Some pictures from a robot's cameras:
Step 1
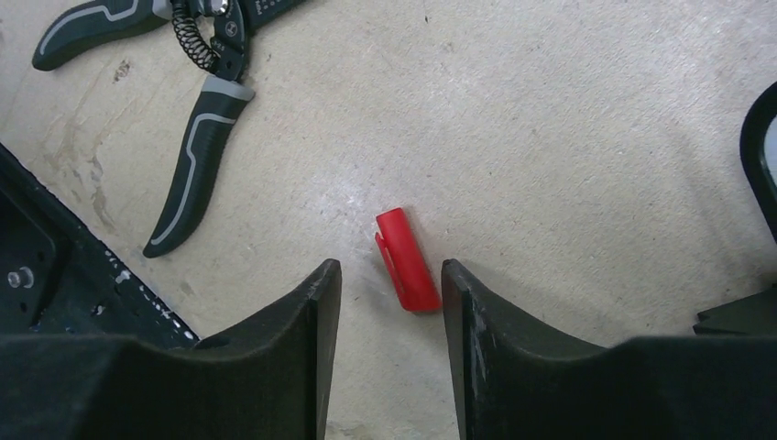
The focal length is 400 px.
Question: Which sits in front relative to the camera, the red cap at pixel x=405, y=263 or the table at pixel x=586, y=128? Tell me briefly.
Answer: The table, I think.

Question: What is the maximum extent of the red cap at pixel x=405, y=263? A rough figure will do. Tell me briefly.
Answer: 42 mm, roughly.

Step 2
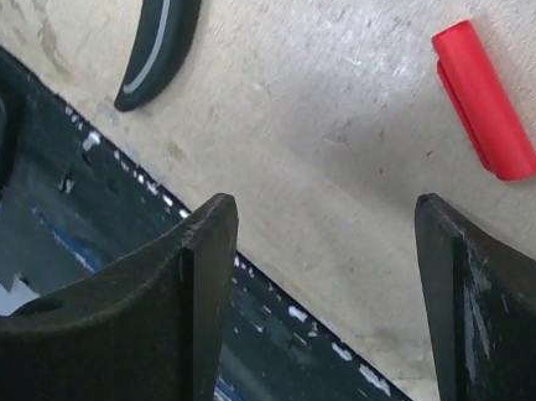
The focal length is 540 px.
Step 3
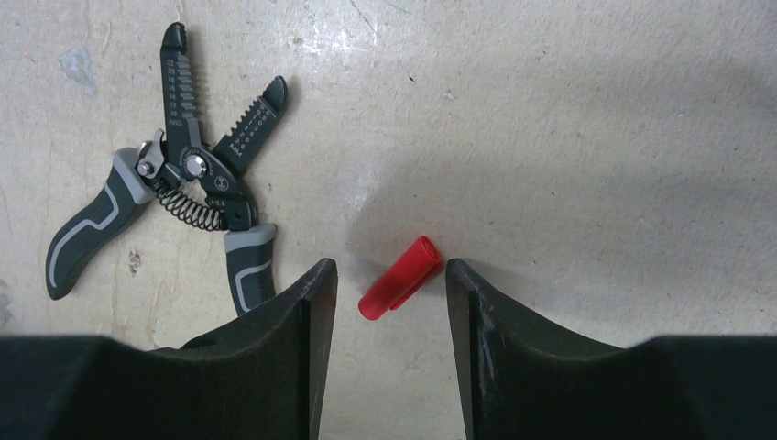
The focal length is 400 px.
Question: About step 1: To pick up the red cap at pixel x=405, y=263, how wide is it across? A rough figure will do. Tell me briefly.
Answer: Maybe 15 mm.

